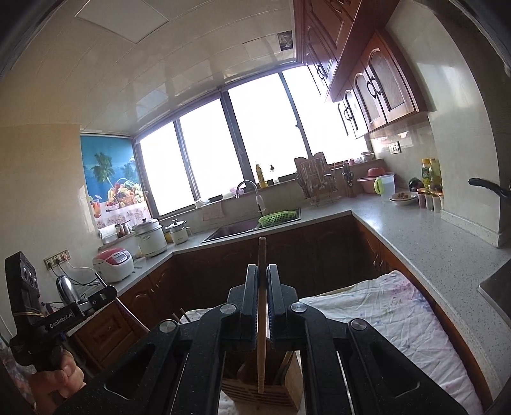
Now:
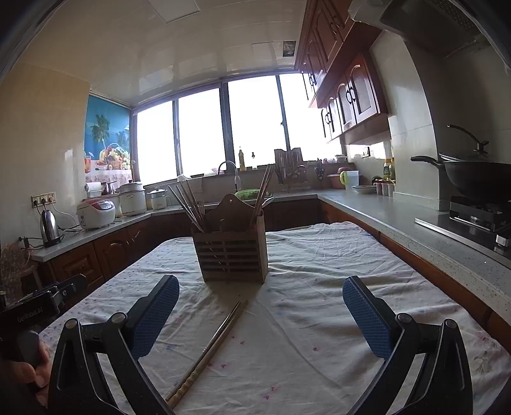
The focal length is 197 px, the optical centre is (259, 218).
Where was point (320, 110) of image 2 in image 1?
[336, 104]
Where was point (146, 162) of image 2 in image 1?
[160, 190]
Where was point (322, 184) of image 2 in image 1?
[353, 191]
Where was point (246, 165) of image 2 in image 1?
[266, 179]
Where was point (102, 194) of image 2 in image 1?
[119, 237]
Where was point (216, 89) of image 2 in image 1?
[217, 100]
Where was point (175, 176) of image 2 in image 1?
[192, 201]
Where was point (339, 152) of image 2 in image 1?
[365, 149]
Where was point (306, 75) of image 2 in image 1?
[312, 67]
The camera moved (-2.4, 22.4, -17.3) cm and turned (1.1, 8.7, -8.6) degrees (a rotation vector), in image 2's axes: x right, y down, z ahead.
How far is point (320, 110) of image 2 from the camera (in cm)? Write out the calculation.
Same point in image 1: (336, 104)
Lens distortion: too large to triangulate
Estimated depth ~ 180.6 cm
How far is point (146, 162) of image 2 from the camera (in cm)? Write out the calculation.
Same point in image 1: (160, 190)
Lens distortion: too large to triangulate
Estimated depth ~ 222.6 cm
